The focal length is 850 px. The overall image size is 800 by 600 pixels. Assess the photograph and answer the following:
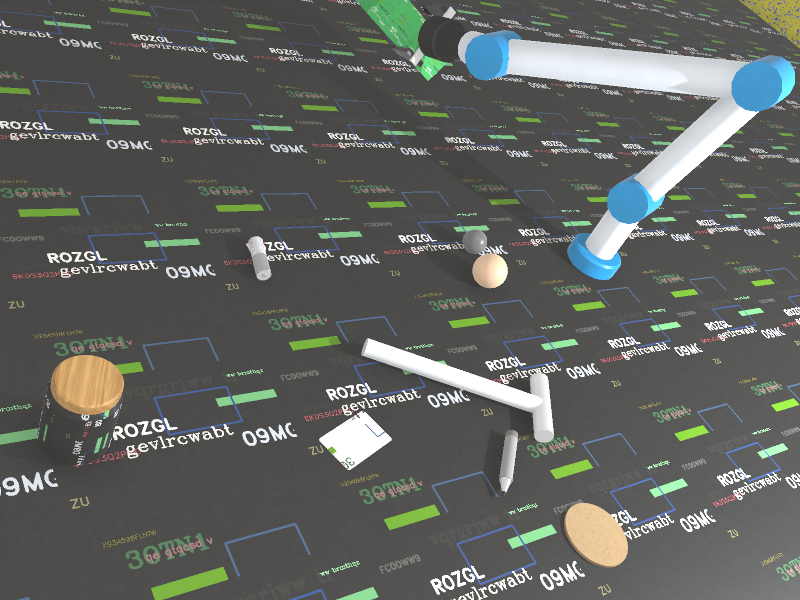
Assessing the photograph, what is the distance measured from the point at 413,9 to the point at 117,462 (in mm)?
1047

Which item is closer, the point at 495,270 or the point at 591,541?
the point at 591,541

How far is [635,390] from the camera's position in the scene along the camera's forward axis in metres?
1.354

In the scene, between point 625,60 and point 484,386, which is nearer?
point 484,386

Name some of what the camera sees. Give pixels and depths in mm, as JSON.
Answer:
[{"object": "card", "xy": [355, 440], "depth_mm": 1052}, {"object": "battery", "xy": [259, 258], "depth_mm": 1196}]

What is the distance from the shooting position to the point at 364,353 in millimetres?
1151

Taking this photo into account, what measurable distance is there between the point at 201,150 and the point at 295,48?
1.565ft

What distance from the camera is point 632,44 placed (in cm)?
263.1

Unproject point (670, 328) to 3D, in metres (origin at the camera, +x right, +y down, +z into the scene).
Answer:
(0.486, 0.051, 1.529)

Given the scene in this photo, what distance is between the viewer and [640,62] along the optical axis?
133.9 cm

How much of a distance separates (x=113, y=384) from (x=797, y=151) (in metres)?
2.278

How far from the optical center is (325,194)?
140.6 centimetres

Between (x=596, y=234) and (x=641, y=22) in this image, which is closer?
(x=596, y=234)

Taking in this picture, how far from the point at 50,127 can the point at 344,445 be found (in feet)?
2.155

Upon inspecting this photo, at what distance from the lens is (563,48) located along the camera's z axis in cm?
138.6

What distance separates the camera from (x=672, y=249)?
5.750 feet

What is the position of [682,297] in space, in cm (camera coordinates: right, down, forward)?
(54.0, -0.5, 162.6)

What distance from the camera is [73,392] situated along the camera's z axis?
82.3cm
